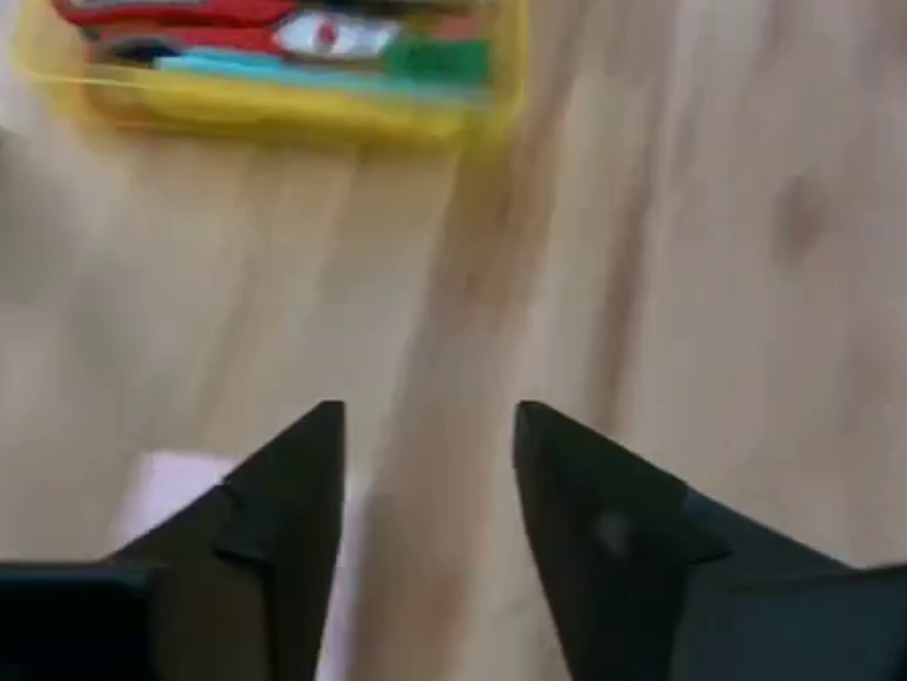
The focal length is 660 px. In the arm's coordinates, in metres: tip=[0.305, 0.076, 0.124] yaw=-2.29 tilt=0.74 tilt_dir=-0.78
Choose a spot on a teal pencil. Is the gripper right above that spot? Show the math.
Teal pencil: pixel (265, 70)
Spot straight below the gripper: (388, 520)
Gap right in the picture ≈ -0.054 m
Gap up in the picture ≈ 0.180 m
Picture right, in the arm's axes = (cos(yaw), sin(yaw)) = (cos(-2.29), sin(-2.29)) = (-0.659, -0.752)
Picture up, in the arm's axes = (-sin(yaw), cos(yaw)) = (0.752, -0.659)
Move = gap right × picture right + gap up × picture up = -0.054 × (-0.659, -0.752) + 0.180 × (0.752, -0.659) = (0.171, -0.078) m
Goal = tip + move = (0.305, 0.076) + (0.171, -0.078) = (0.476, -0.002) m
Distance to move = √(0.171² + (-0.078)²) = 0.188 m
Lined up (within 0.02 m)? 0.188 ≥ 0.02, so no
